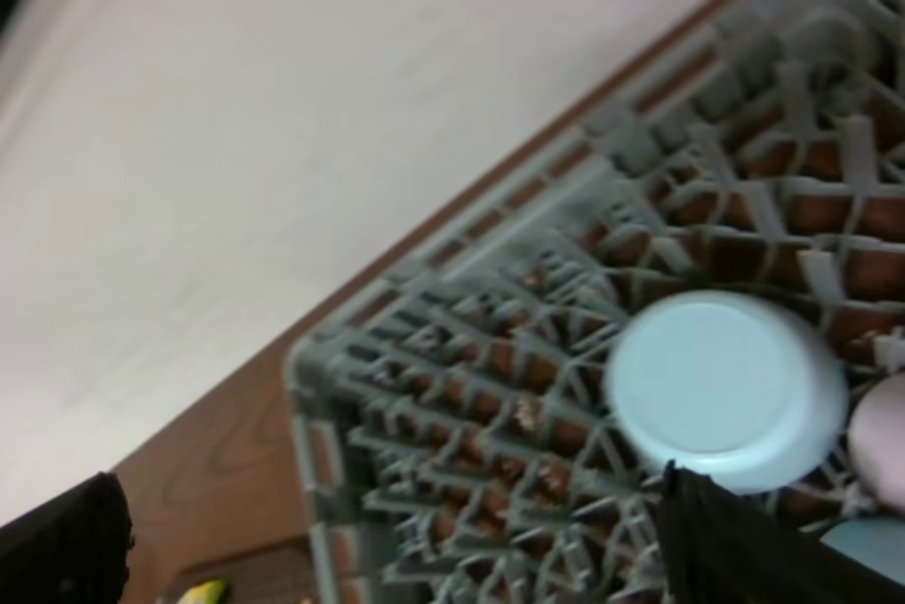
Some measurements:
the grey rack at <494, 335> horizontal side vs hand ... right
the grey rack at <494, 335> offset from the jaw tips along pointing direction ... 14.3 inches
